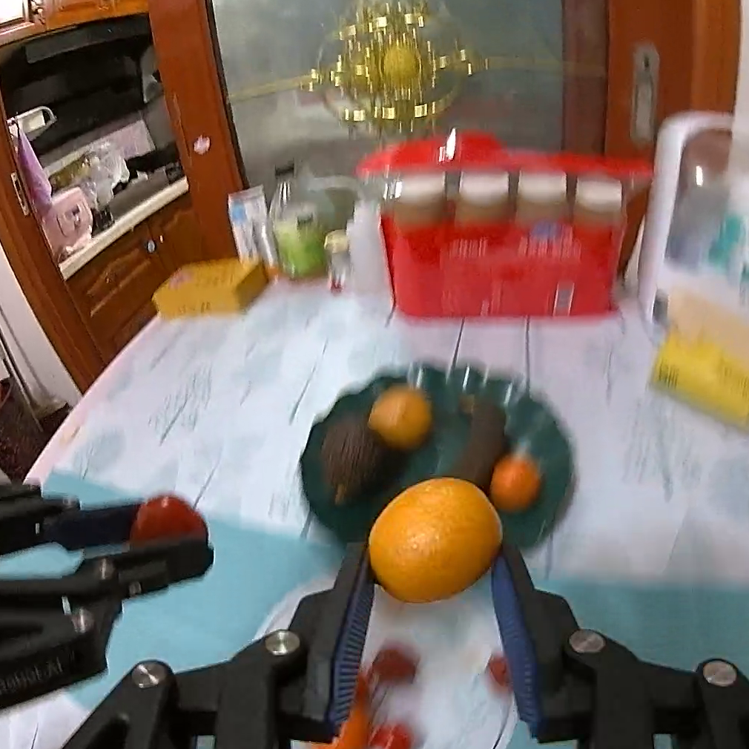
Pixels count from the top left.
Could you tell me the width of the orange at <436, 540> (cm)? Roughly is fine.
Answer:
4 centimeters
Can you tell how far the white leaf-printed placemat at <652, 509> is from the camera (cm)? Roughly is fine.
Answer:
37 centimeters
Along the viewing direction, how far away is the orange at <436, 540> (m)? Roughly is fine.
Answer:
0.11 meters
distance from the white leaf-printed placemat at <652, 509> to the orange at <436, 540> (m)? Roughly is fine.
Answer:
0.33 meters
